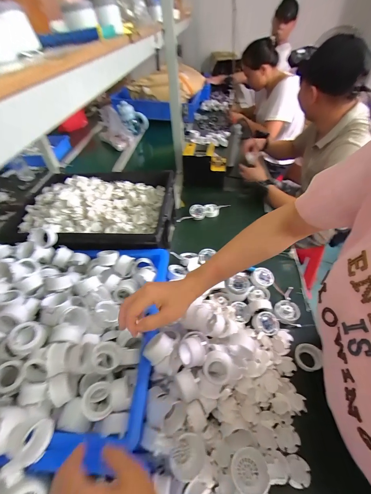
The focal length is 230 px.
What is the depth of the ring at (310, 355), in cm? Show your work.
Edges: (308, 343), (308, 372)
Actual span: about 6.3 cm
Span in the image = 372 - 343 = 29 px
Depth = focal length * actual span / span in the image = 230 * 6.3 / 29 = 50.0 cm
